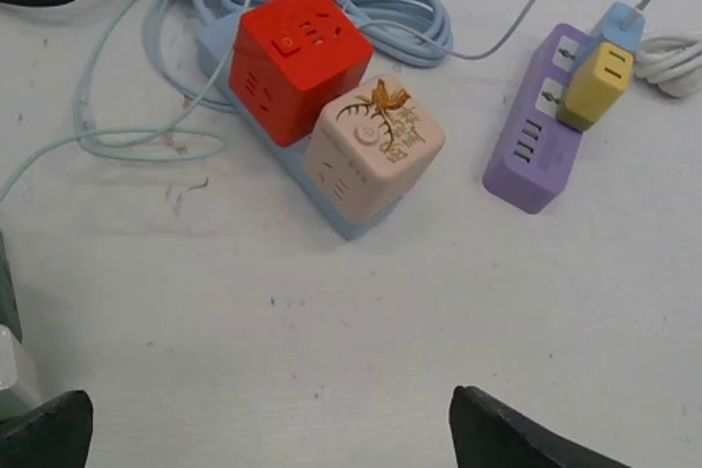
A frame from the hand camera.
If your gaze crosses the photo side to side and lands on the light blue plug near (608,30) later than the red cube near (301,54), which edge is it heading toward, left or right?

right

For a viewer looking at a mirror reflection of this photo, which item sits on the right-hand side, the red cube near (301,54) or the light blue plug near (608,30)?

the red cube

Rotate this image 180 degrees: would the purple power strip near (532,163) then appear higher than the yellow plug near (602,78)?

yes

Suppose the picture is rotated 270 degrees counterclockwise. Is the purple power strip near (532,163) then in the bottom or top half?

bottom

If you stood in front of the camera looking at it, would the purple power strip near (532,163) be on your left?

yes

